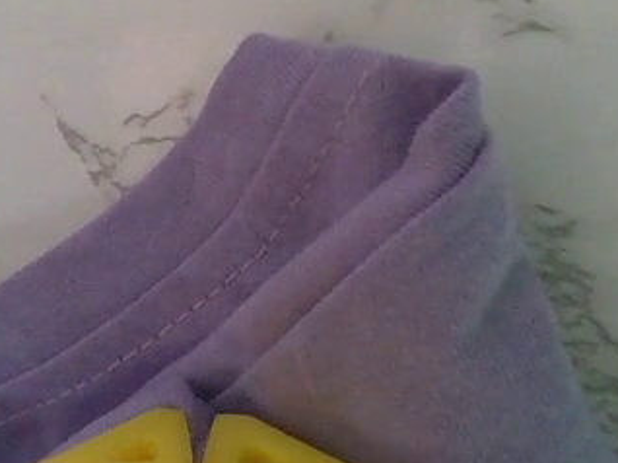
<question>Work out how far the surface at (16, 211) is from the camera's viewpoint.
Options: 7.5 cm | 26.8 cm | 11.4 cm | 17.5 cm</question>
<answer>11.4 cm</answer>
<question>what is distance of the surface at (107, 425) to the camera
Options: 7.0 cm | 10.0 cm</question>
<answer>10.0 cm</answer>
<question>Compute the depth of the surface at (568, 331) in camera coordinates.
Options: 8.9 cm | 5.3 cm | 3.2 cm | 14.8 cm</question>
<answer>8.9 cm</answer>
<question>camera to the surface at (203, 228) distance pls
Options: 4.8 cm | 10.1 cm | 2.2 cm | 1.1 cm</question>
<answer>10.1 cm</answer>
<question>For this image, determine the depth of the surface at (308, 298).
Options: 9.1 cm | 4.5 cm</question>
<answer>9.1 cm</answer>
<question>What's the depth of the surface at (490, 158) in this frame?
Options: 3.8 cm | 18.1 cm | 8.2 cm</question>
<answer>8.2 cm</answer>
